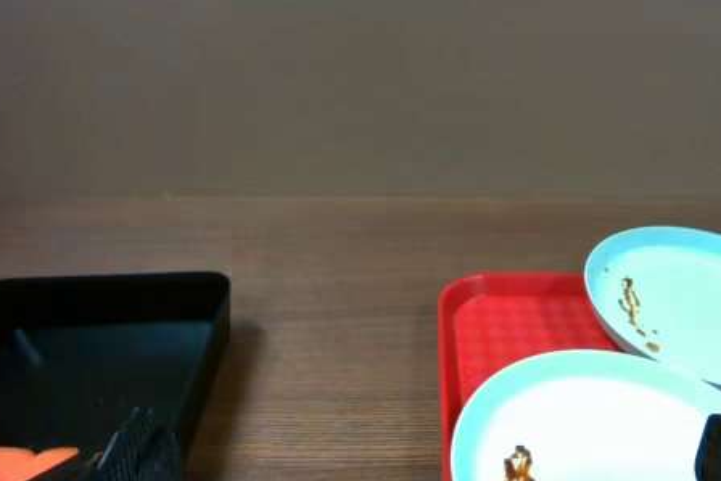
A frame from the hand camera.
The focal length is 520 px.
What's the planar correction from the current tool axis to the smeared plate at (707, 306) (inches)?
right: 8.4 in, down: 5.6 in

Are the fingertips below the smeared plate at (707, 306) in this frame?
yes

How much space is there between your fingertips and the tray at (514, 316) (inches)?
12.7 in

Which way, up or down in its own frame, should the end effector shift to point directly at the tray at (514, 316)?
down

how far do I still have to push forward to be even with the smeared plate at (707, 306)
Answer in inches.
11.3 in

